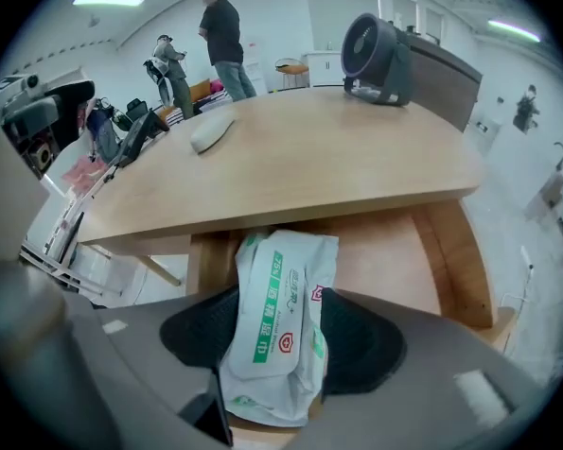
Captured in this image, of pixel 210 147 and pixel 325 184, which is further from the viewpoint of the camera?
pixel 210 147

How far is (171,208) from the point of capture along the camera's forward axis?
0.115 meters

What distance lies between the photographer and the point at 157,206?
123 mm

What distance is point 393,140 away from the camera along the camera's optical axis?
0.371 ft

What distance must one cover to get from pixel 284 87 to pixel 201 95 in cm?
168.2

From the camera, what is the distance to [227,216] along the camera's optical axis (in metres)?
0.096

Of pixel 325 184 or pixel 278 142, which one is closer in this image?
pixel 325 184

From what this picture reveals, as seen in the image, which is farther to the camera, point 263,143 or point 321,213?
point 263,143

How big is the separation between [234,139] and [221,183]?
0.300ft

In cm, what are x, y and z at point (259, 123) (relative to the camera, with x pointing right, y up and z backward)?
(-3.3, 15.1, -18.3)

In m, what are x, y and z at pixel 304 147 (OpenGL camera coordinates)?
(0.021, 0.073, -0.124)

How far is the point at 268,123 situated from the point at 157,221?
185 millimetres

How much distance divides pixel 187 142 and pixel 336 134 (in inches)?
10.00

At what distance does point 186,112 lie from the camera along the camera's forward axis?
174.5cm

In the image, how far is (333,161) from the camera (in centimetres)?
10.6

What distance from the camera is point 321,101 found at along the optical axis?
0.208 meters

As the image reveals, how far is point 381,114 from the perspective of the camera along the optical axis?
0.503 ft

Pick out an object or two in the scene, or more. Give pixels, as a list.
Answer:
- open wooden drawer [448, 255]
